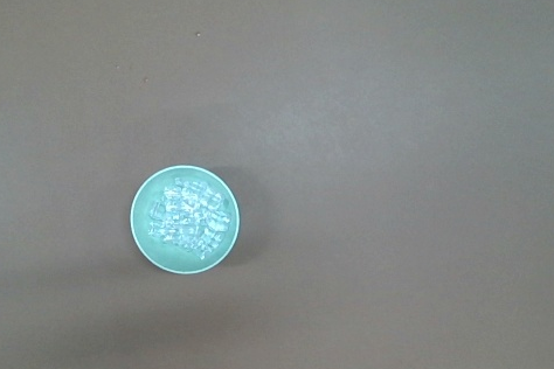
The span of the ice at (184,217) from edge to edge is 0.096 metres.
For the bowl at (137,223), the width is 0.138 metres.
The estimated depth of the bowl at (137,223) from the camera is 0.573 metres.
